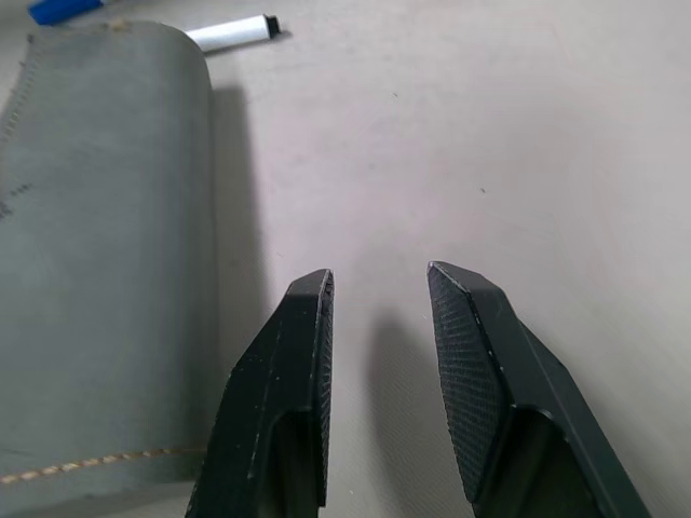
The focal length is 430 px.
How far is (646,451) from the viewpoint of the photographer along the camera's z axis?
0.098 m

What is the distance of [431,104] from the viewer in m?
0.169

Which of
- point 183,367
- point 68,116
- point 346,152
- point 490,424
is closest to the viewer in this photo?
point 490,424

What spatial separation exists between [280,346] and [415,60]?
0.521 ft

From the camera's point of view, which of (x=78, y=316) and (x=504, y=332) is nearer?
(x=504, y=332)

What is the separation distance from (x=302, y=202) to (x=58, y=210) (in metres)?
0.071

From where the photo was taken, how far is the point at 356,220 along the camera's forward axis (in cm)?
14.0

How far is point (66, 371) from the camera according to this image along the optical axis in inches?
3.29

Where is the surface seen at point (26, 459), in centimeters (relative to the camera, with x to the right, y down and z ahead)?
(-5.6, 3.6, 7.5)

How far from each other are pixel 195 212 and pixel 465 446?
0.288ft

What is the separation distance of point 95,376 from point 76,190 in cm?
5.3

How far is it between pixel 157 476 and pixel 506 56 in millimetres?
195

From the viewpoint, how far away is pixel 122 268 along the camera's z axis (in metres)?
0.098

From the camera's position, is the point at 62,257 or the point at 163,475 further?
the point at 62,257

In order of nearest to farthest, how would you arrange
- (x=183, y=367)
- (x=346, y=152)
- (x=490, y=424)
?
(x=490, y=424) → (x=183, y=367) → (x=346, y=152)

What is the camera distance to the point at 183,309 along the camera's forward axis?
0.098 metres

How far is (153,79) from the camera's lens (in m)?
0.140

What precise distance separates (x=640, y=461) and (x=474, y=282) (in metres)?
0.063

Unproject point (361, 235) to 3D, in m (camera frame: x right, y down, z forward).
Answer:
(0.006, -0.007, 0.137)

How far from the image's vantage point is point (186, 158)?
0.125m

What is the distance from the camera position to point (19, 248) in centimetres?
9.9

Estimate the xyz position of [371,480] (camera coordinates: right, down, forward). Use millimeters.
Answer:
(7, 52, 98)
